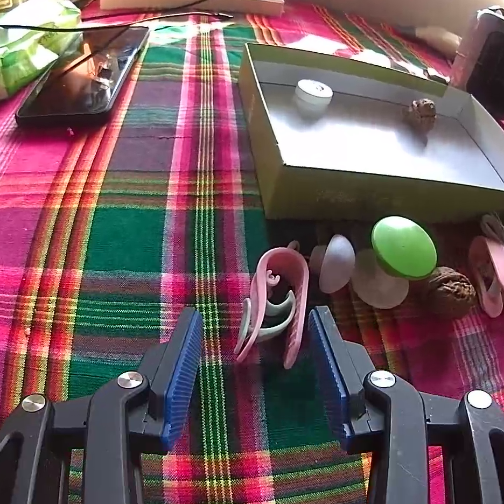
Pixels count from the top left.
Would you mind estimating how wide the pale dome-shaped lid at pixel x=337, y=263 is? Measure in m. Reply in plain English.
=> The real width of the pale dome-shaped lid at pixel x=337, y=263 is roughly 0.018 m.
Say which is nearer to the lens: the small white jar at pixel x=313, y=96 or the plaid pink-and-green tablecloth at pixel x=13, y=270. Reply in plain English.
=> Looking at the small white jar at pixel x=313, y=96 and the plaid pink-and-green tablecloth at pixel x=13, y=270, what sits nearer the lens is the plaid pink-and-green tablecloth.
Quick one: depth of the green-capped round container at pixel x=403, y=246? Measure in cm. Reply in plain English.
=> The distance between the lens and the green-capped round container at pixel x=403, y=246 is 13.3 cm.
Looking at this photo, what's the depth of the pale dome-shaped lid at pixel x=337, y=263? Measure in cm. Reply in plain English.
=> The pale dome-shaped lid at pixel x=337, y=263 is at a depth of 13.5 cm.
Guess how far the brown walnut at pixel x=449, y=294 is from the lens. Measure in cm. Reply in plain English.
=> Seen from the camera, the brown walnut at pixel x=449, y=294 lies at a depth of 13.4 cm.
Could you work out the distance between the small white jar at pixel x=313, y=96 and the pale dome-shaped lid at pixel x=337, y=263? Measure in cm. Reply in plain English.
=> The small white jar at pixel x=313, y=96 and the pale dome-shaped lid at pixel x=337, y=263 sit about 13.8 cm from each other.
